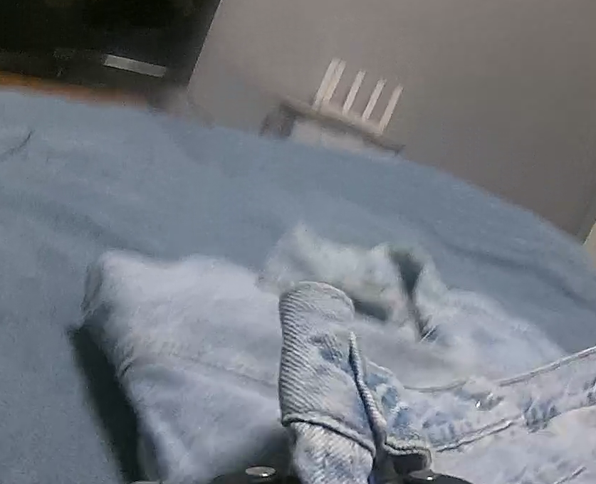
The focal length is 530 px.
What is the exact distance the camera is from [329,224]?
2.135 ft

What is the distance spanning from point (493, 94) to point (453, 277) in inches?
72.55

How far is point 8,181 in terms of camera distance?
0.448 meters

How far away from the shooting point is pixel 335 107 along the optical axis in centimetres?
198.0

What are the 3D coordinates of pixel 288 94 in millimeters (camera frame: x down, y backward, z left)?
(-540, -1914, 38)

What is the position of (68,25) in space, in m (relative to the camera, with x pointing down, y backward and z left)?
(-0.700, -1.484, 0.717)

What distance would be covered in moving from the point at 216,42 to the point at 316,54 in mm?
367

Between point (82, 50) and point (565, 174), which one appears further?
point (565, 174)

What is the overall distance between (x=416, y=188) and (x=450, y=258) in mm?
256

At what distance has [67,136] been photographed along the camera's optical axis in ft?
2.011

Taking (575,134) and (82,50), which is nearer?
(82,50)

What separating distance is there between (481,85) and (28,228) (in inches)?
84.62

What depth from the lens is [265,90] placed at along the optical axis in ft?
6.164

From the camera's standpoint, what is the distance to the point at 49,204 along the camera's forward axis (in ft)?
1.423

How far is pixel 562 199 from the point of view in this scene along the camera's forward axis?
261.0 cm

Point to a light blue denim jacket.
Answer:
(213,347)

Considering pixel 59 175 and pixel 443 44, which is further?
pixel 443 44

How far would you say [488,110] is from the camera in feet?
7.296
